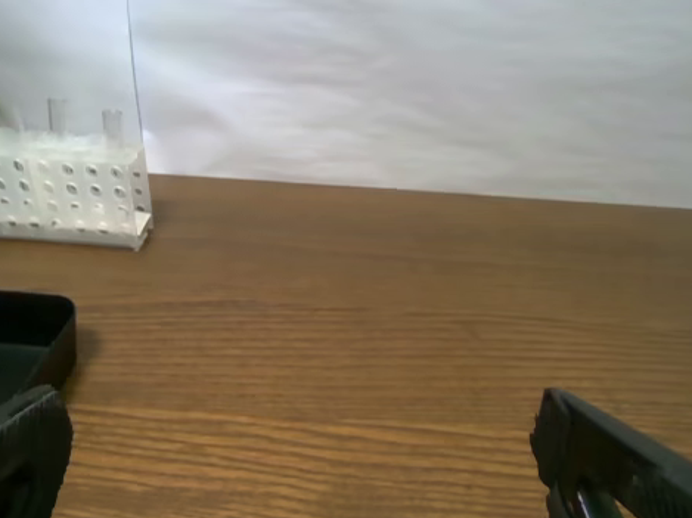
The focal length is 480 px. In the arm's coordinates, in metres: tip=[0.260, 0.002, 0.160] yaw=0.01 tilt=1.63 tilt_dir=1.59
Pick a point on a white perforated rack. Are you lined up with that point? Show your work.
White perforated rack: pixel (39, 185)
Spot straight below the gripper: below the picture
Gap right in the picture ≈ -0.257 m
Gap up in the picture ≈ 0.326 m
Picture right, in the arm's axes = (cos(yaw), sin(yaw)) = (cos(0.01), sin(0.01)) = (1.000, 0.010)
Picture up, in the arm's axes = (-sin(yaw), cos(yaw)) = (-0.010, 1.000)
Move = gap right × picture right + gap up × picture up = -0.257 × (1.000, 0.010) + 0.326 × (-0.010, 1.000) = (-0.260, 0.323) m
Target = tip + move = (0.260, 0.002) + (-0.260, 0.323) = (0.000, 0.325) m
Distance to move = √((-0.260)² + 0.323²) = 0.415 m
Lined up (within 0.02 m)? 0.415 ≥ 0.02, so no
